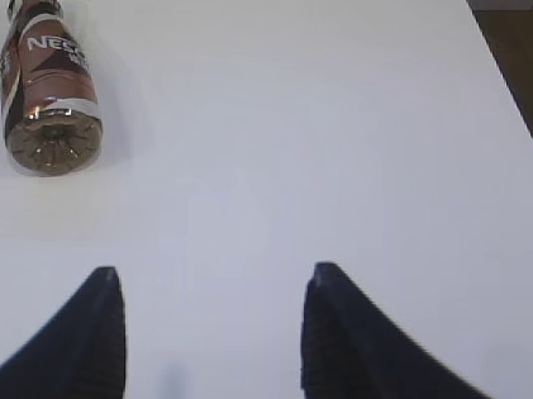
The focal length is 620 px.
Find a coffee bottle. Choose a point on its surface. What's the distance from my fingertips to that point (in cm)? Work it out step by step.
Where the fingertips would meet: pixel (211, 282), depth ≈ 12.1 cm
Coffee bottle: pixel (51, 112), depth ≈ 35.8 cm
Forward = object depth − fingertip depth = 35.8 − 12.1 = 23.7 cm
Right of the fingertips ≈ -9.5 cm
Down from the fingertips ≈ -4.8 cm
Distance = √(forward² + right² + down²) = √(23.7² + (-9.5)² + (-4.8)²) = 26.0 cm
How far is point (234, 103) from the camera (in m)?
0.448
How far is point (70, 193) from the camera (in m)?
0.392
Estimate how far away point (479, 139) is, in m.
0.442
